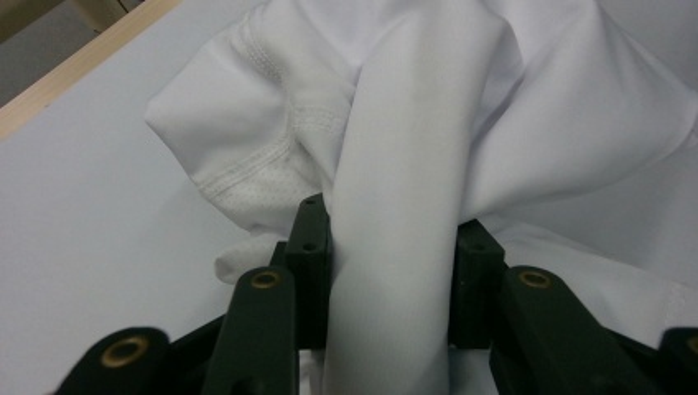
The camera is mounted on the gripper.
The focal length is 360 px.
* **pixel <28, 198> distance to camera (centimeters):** 26
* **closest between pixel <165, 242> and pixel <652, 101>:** pixel <652, 101>
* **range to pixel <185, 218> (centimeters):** 22
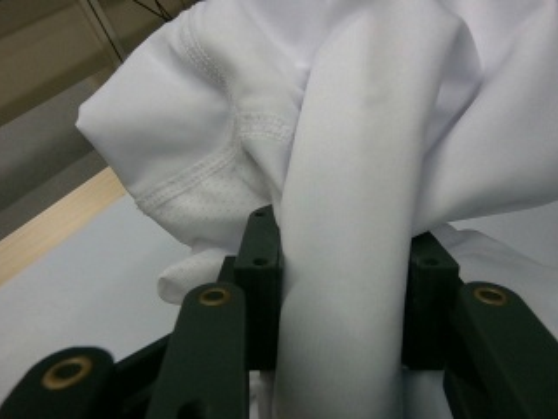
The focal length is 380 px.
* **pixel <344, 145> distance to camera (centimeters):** 8
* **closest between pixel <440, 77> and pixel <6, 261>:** pixel <440, 77>
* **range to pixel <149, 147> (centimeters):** 11
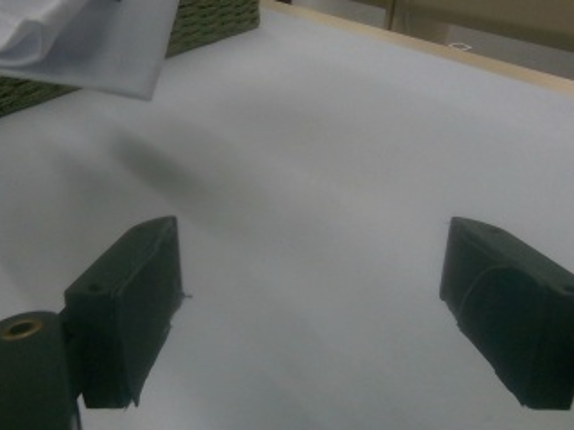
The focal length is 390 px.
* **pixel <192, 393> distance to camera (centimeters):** 17
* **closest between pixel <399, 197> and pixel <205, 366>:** pixel <205, 366>
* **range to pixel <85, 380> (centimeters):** 7
